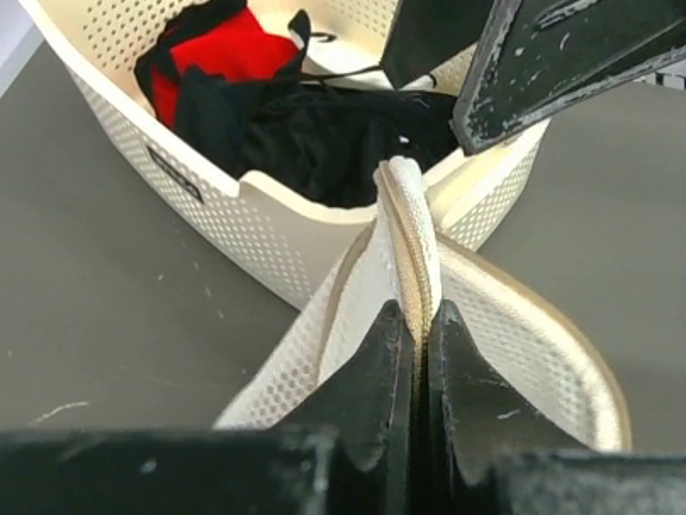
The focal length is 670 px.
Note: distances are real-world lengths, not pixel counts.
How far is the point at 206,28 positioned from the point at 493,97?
485 mm

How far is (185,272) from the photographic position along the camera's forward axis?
554 millimetres

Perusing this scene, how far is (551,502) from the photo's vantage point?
0.103 ft

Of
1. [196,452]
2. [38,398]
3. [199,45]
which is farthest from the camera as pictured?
[199,45]

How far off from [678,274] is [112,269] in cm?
46.5

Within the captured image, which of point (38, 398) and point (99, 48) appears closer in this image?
point (38, 398)

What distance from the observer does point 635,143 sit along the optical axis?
594mm

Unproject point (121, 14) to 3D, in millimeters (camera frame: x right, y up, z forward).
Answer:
(-186, 205, 573)

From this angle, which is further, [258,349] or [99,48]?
[99,48]

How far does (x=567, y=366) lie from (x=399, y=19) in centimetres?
14.1

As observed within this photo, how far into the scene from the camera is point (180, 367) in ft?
1.69

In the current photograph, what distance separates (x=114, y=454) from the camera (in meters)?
0.04

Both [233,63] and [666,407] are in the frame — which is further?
[233,63]

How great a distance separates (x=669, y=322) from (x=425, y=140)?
24.3 centimetres

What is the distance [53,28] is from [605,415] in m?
0.43

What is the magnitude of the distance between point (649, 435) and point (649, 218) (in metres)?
0.19

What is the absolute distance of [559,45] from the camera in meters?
0.16

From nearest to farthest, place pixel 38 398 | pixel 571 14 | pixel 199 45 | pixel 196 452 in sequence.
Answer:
pixel 196 452, pixel 571 14, pixel 38 398, pixel 199 45

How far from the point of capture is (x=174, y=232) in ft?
1.89

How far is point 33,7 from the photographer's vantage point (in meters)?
0.44

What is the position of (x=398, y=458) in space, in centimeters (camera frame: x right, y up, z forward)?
(0.6, -2.1, 6.9)

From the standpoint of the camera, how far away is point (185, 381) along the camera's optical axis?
509mm

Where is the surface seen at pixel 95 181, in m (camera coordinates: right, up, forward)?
(-0.215, 0.068, 0.606)
